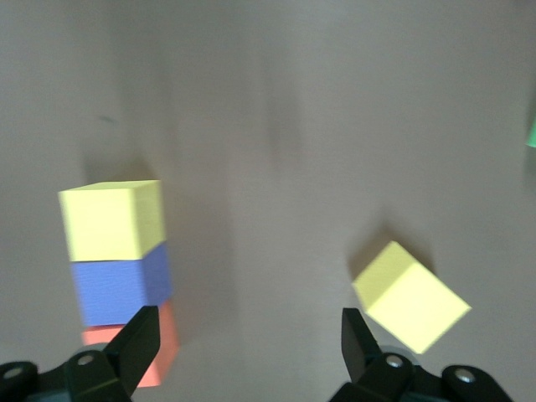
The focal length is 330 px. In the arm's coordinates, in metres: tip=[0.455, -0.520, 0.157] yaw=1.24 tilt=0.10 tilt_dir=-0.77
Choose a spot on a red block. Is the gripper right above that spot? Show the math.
Red block: pixel (94, 335)
Where the gripper would land: (267, 237)
Error right in the image ≈ -0.154 m
Error up in the image ≈ -0.074 m
Image right, in the arm's axes = (cos(yaw), sin(yaw)) = (cos(1.24), sin(1.24)) = (0.325, 0.946)
Image up, in the arm's axes = (-sin(yaw), cos(yaw)) = (-0.946, 0.325)
Move = error right × image right + error up × image up = -0.154 × (0.325, 0.946) + (-0.074) × (-0.946, 0.325) = (0.020, -0.170) m
Goal = tip + move = (0.455, -0.520) + (0.020, -0.170) = (0.475, -0.690) m
Length of the move = √(0.020² + (-0.170)²) = 0.171 m
Lined up (within 0.02 m)? 0.171 ≥ 0.02, so no
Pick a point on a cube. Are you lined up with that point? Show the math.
Cube: pixel (114, 289)
Where the gripper would land: (267, 237)
Error right in the image ≈ -0.129 m
Error up in the image ≈ -0.028 m
Image right, in the arm's axes = (cos(yaw), sin(yaw)) = (cos(1.24), sin(1.24)) = (0.325, 0.946)
Image up, in the arm's axes = (-sin(yaw), cos(yaw)) = (-0.946, 0.325)
Move = error right × image right + error up × image up = -0.129 × (0.325, 0.946) + (-0.028) × (-0.946, 0.325) = (-0.015, -0.131) m
Goal = tip + move = (0.455, -0.520) + (-0.015, -0.131) = (0.440, -0.651) m
Length of the move = √((-0.015)² + (-0.131)²) = 0.132 m
Lined up (within 0.02 m)? 0.132 ≥ 0.02, so no
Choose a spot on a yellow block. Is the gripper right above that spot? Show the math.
Yellow block: pixel (404, 297)
Where the gripper would land: (267, 237)
Error right in the image ≈ 0.118 m
Error up in the image ≈ -0.035 m
Image right, in the arm's axes = (cos(yaw), sin(yaw)) = (cos(1.24), sin(1.24)) = (0.325, 0.946)
Image up, in the arm's axes = (-sin(yaw), cos(yaw)) = (-0.946, 0.325)
Move = error right × image right + error up × image up = 0.118 × (0.325, 0.946) + (-0.035) × (-0.946, 0.325) = (0.071, 0.100) m
Goal = tip + move = (0.455, -0.520) + (0.071, 0.100) = (0.526, -0.420) m
Length of the move = √(0.071² + 0.100²) = 0.123 m
Lined up (within 0.02 m)? 0.123 ≥ 0.02, so no
